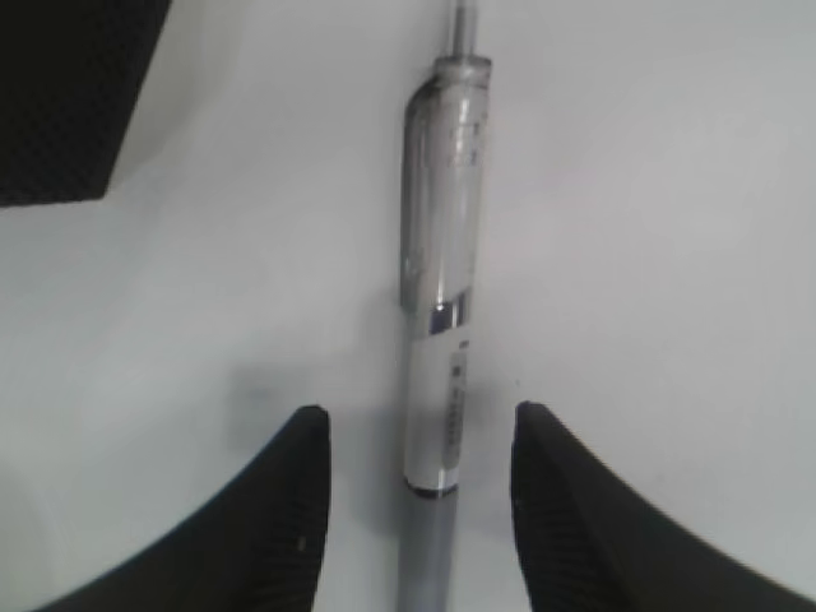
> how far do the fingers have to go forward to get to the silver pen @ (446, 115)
around 2.2 cm
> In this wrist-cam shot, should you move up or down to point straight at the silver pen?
up
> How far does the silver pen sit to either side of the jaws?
right 0.5 cm
